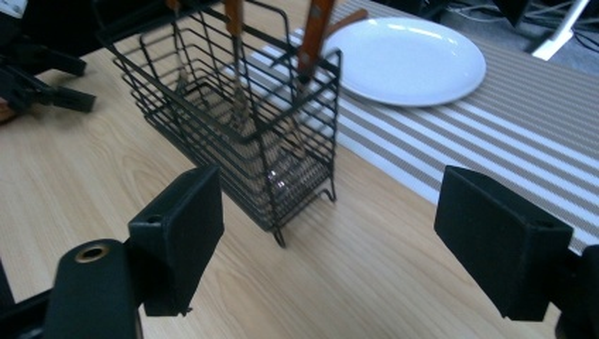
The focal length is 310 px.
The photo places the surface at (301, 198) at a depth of 11 in.
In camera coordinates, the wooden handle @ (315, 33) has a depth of 7 in.
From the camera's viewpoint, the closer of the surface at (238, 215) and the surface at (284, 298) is the surface at (284, 298).
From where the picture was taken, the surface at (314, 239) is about 10 in away.
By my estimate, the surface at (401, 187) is 11 in from the camera.
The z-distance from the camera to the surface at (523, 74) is 15 in.
